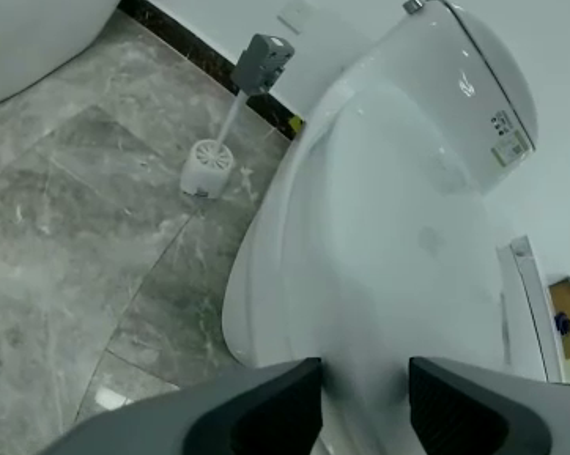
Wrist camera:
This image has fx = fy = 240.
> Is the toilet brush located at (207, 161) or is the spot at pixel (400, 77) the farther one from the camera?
Looks like the toilet brush located at (207, 161).
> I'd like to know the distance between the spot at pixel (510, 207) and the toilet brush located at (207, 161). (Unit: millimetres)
I'd say 1109 mm.
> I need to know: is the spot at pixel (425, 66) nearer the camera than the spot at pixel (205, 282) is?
yes
